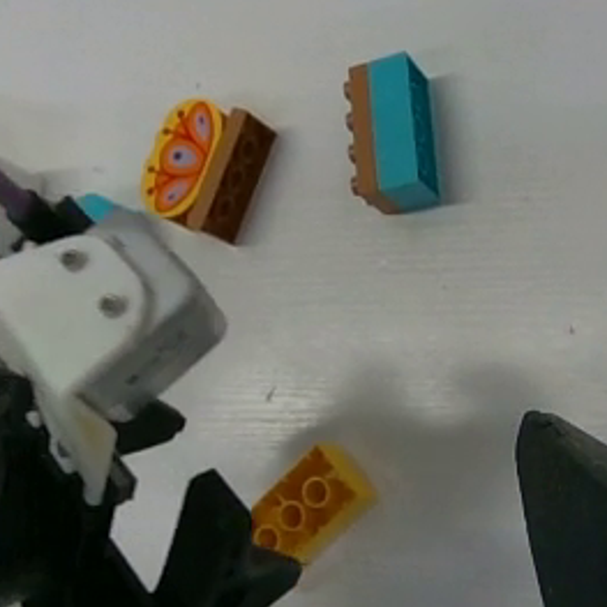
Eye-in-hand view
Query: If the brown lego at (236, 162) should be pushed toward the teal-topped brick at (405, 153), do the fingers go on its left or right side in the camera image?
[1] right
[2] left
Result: 2
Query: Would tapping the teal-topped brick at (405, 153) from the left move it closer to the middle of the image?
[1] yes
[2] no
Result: 2
